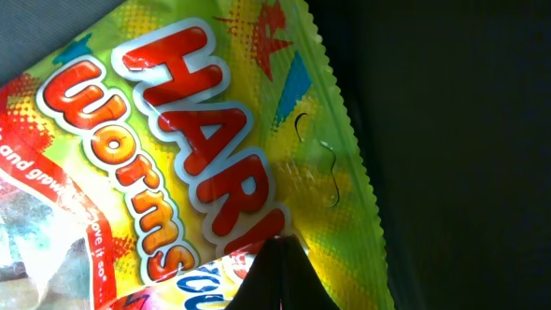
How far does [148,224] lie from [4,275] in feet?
0.152

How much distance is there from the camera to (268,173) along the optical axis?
0.090 metres

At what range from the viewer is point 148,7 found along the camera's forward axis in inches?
3.18

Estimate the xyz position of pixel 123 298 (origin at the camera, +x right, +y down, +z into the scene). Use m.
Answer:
(-0.047, 0.044, 0.093)

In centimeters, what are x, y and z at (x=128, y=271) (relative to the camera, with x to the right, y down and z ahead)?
(-4.2, 3.3, 8.6)

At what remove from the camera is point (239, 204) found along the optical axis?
87 millimetres

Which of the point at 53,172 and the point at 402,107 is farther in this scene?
the point at 402,107

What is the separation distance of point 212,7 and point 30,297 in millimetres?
100

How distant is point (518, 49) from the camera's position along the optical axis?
0.093 m

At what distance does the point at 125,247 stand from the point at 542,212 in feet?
0.465

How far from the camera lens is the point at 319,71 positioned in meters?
0.079

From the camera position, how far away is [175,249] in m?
0.086

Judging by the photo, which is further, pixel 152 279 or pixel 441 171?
pixel 441 171

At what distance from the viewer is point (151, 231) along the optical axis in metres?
0.087

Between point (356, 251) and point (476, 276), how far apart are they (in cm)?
7.4

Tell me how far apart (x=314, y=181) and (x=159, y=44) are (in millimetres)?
56

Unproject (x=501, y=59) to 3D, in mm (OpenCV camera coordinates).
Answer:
(72, -30, 94)

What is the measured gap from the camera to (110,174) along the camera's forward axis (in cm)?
8.4

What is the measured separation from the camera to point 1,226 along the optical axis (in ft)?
0.274
